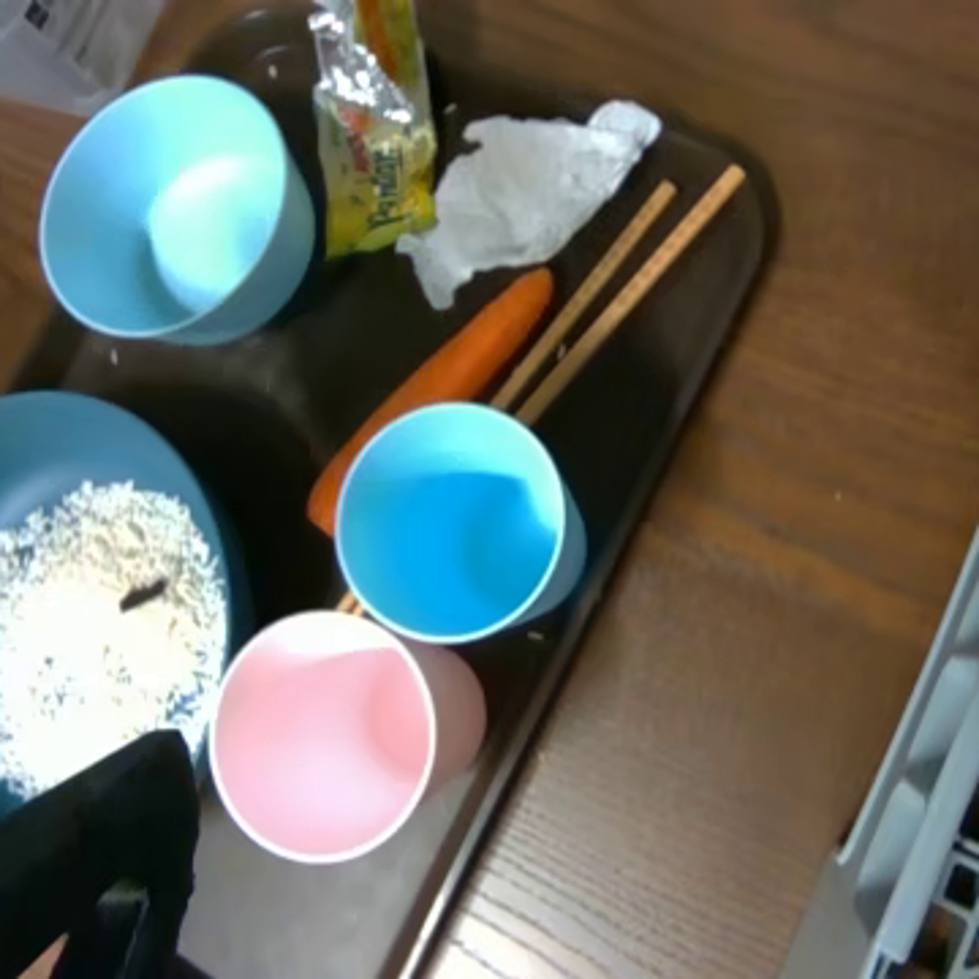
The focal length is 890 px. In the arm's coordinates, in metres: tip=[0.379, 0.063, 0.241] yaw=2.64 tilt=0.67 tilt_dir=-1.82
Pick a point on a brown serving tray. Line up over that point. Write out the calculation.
Brown serving tray: pixel (254, 403)
Where the gripper would land: (737, 719)
Gap right in the picture ~ -0.211 m
Gap up in the picture ~ 0.135 m
Picture right, in the arm's axes = (cos(yaw), sin(yaw)) = (cos(2.64), sin(2.64)) = (-0.877, 0.481)
Picture up, in the arm's axes = (-sin(yaw), cos(yaw)) = (-0.481, -0.877)
Move = gap right * picture right + gap up * picture up = -0.211 * (-0.877, 0.481) + 0.135 * (-0.481, -0.877) = (0.120, -0.220) m
New position = tip + move = (0.379, 0.063) + (0.120, -0.220) = (0.499, -0.157) m
Length of the move = sqrt(0.120**2 + (-0.220)**2) = 0.251 m
Lined up before the move (within 0.02 m)? 0.251 >= 0.02, so no
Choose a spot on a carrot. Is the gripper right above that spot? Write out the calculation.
Carrot: pixel (466, 363)
Where the gripper would land: (737, 719)
Gap right in the picture ~ -0.102 m
Gap up in the picture ~ 0.139 m
Picture right, in the arm's axes = (cos(yaw), sin(yaw)) = (cos(2.64), sin(2.64)) = (-0.877, 0.481)
Picture up, in the arm's axes = (-sin(yaw), cos(yaw)) = (-0.481, -0.877)
Move = gap right * picture right + gap up * picture up = -0.102 * (-0.877, 0.481) + 0.139 * (-0.481, -0.877) = (0.023, -0.171) m
New position = tip + move = (0.379, 0.063) + (0.023, -0.171) = (0.402, -0.108) m
Length of the move = sqrt(0.023**2 + (-0.171)**2) = 0.173 m
Lined up (within 0.02 m)? 0.173 >= 0.02, so no
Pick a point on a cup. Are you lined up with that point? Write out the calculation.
Cup: pixel (460, 526)
Where the gripper would land: (737, 719)
Gap right in the picture ~ -0.101 m
Gap up in the picture ~ 0.072 m
Picture right, in the arm's axes = (cos(yaw), sin(yaw)) = (cos(2.64), sin(2.64)) = (-0.877, 0.481)
Picture up, in the arm's axes = (-sin(yaw), cos(yaw)) = (-0.481, -0.877)
Move = gap right * picture right + gap up * picture up = -0.101 * (-0.877, 0.481) + 0.072 * (-0.481, -0.877) = (0.054, -0.112) m
New position = tip + move = (0.379, 0.063) + (0.054, -0.112) = (0.433, -0.049) m
Length of the move = sqrt(0.054**2 + (-0.112)**2) = 0.124 m
Lined up (within 0.02 m)? 0.124 >= 0.02, so no
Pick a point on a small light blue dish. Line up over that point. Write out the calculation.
Small light blue dish: pixel (175, 213)
Where the gripper would land: (737, 719)
Gap right in the picture ~ -0.253 m
Gap up in the picture ~ 0.227 m
Picture right, in the arm's axes = (cos(yaw), sin(yaw)) = (cos(2.64), sin(2.64)) = (-0.877, 0.481)
Picture up, in the arm's axes = (-sin(yaw), cos(yaw)) = (-0.481, -0.877)
Move = gap right * picture right + gap up * picture up = -0.253 * (-0.877, 0.481) + 0.227 * (-0.481, -0.877) = (0.113, -0.321) m
New position = tip + move = (0.379, 0.063) + (0.113, -0.321) = (0.492, -0.258) m
Length of the move = sqrt(0.113**2 + (-0.321)**2) = 0.340 m
Lined up before the move (within 0.02 m)? 0.340 >= 0.02, so no
